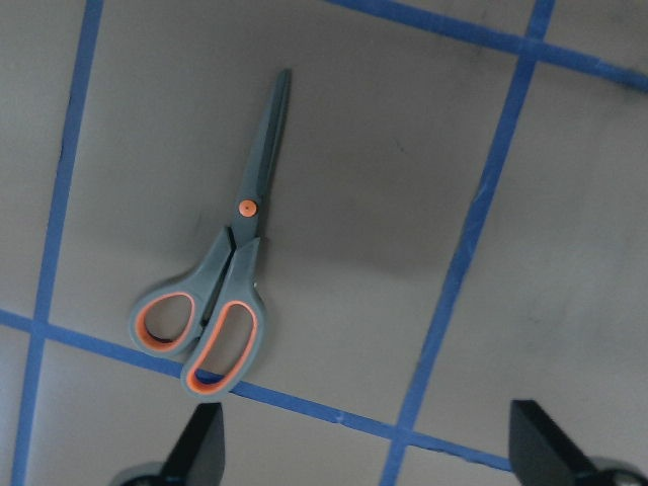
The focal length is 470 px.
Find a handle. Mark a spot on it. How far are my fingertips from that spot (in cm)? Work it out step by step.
Where the fingertips would meet: pixel (363, 412), depth ≈ 16.0 cm
Handle: pixel (237, 293), depth ≈ 27.5 cm
Ahead = object depth − fingertip depth = 27.5 − 16.0 = 11.5 cm
Right of the fingertips ≈ -6.5 cm
Down from the fingertips ≈ -2.9 cm
Distance = √(ahead² + right² + down²) = √(11.5² + (-6.5)² + (-2.9)²) = 13.5 cm
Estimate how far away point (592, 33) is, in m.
0.247
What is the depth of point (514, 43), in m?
0.250
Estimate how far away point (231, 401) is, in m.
0.296
